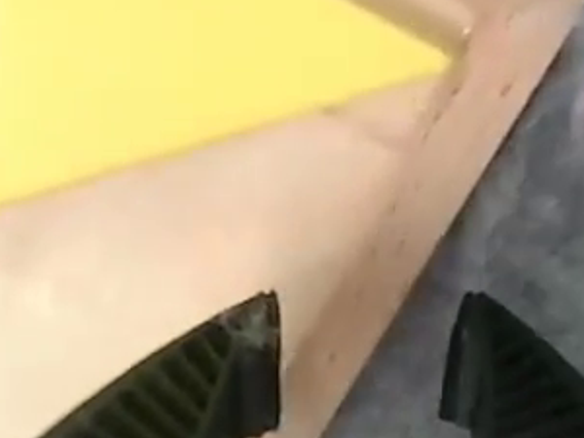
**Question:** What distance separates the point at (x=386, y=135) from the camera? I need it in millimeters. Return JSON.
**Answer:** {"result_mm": 120}

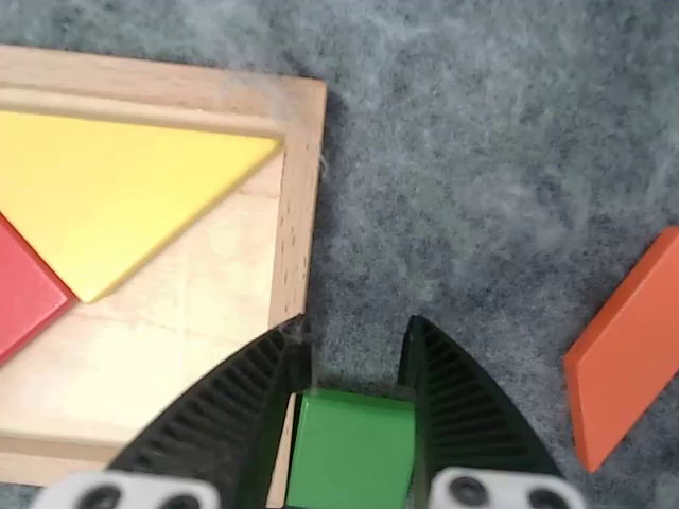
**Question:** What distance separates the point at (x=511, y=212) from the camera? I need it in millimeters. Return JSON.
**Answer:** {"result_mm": 138}

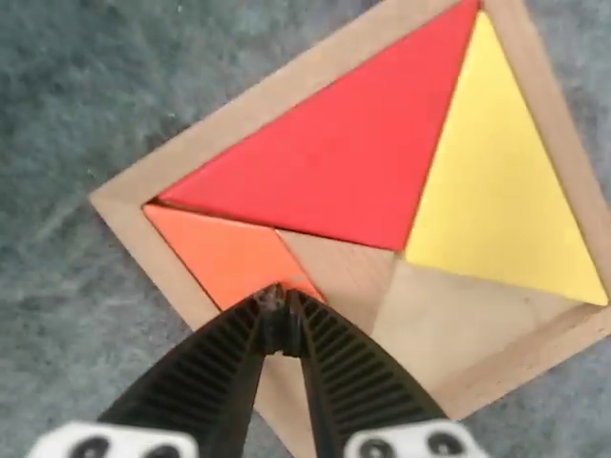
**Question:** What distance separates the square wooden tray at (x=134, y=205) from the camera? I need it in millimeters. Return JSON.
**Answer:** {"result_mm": 115}

